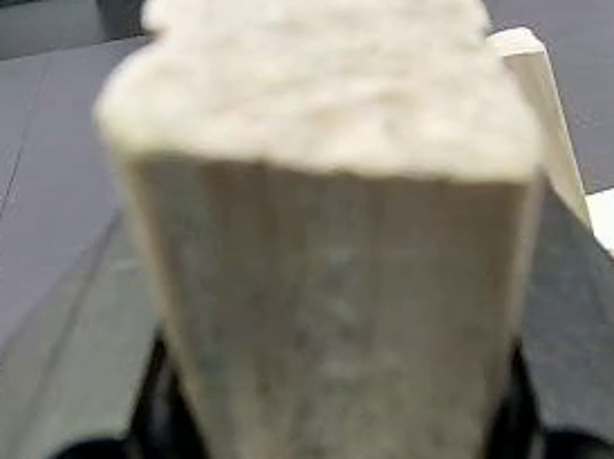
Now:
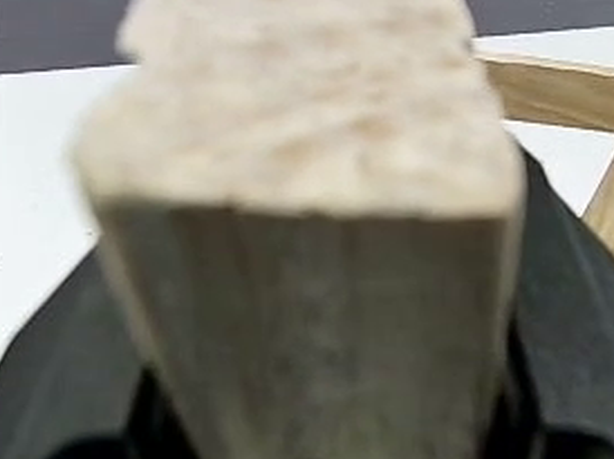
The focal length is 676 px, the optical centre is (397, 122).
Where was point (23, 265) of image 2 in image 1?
out of view
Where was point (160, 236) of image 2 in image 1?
on the gripper
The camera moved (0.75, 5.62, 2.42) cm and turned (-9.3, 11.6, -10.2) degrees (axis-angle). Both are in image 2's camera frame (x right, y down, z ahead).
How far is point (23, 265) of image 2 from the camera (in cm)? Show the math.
Same point in image 1: out of view, so can't triangulate
Depth ≈ 31.8 cm
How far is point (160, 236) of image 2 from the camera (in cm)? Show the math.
Same point in image 1: it moves with the camera, so can't triangulate
Depth ≈ 4.7 cm
